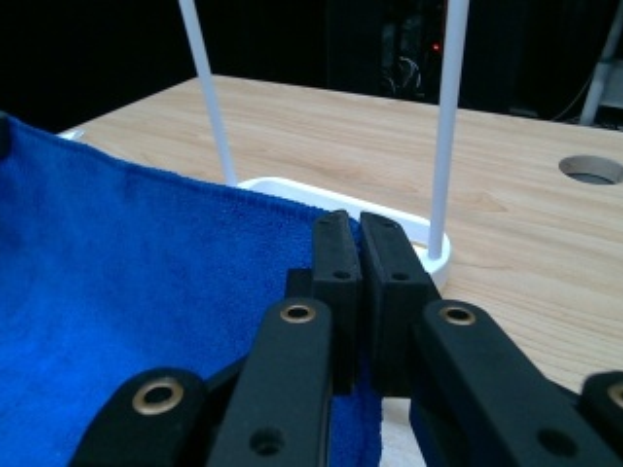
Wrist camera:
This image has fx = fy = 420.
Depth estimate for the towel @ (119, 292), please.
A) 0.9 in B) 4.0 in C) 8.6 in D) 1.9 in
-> C
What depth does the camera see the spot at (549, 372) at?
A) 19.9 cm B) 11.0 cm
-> A
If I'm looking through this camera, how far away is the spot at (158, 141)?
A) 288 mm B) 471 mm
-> B
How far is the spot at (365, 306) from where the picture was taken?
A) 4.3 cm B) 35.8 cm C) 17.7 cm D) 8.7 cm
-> D
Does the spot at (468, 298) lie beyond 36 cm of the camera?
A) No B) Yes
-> A
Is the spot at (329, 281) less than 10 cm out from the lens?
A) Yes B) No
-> A
